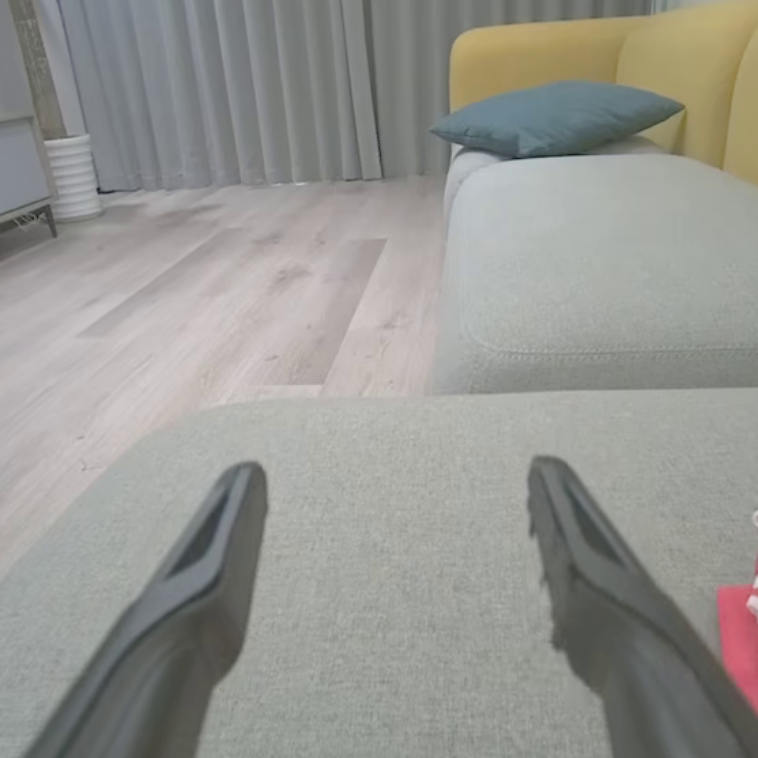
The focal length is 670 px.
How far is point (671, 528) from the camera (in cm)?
32.0
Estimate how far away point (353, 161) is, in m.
3.665
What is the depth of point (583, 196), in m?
1.081
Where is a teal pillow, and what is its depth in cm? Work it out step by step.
Location: (572, 116)
Edge pixels: (436, 134), (679, 104)
Apparent span = sqrt((679 - 436)^2 + (134 - 104)^2) = 245 px
Actual span: about 63.0 cm
Depth = focal length * actual span / apparent span = 670 * 63.0 / 245 = 172.3 cm
